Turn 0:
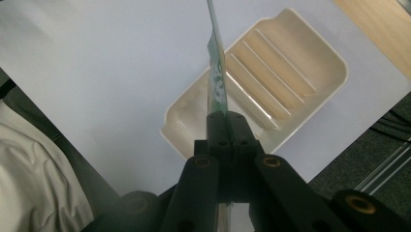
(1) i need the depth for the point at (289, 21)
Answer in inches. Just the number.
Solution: 11
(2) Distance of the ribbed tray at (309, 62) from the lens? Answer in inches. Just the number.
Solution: 12
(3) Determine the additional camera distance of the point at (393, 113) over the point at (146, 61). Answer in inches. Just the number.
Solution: 25
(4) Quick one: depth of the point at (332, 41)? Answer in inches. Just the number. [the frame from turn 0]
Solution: 14
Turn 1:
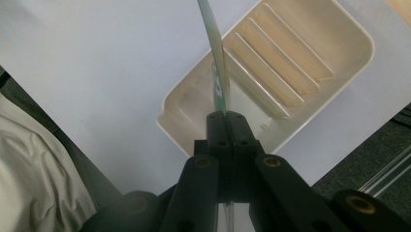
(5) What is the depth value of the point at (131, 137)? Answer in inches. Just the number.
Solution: 14
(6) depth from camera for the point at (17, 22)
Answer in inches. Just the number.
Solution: 14
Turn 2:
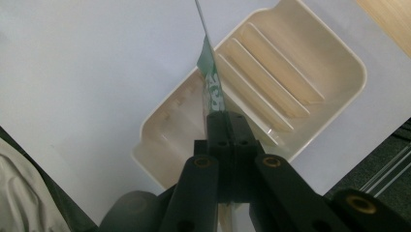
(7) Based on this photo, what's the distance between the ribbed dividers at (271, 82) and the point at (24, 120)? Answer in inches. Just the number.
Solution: 14
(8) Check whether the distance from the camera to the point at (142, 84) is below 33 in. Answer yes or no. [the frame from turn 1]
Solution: Yes.
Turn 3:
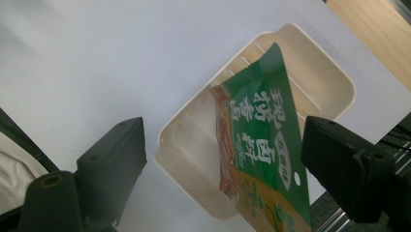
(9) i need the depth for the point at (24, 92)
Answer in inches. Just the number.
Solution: 13
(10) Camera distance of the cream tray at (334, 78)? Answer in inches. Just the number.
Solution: 10
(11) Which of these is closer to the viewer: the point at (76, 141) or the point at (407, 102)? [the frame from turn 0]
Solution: point at (76, 141)
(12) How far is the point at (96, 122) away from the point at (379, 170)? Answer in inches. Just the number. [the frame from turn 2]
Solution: 47
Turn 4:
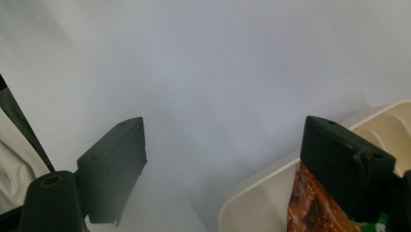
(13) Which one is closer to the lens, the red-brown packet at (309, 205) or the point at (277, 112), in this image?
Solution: red-brown packet at (309, 205)
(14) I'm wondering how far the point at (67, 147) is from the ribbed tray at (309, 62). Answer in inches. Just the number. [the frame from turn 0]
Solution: 21
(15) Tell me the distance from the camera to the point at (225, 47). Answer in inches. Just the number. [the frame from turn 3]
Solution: 13
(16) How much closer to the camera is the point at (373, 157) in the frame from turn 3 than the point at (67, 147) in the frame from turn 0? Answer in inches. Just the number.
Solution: 16
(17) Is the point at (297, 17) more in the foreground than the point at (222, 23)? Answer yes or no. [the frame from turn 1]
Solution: Yes.
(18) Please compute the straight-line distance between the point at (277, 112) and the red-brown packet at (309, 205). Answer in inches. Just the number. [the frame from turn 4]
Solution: 4
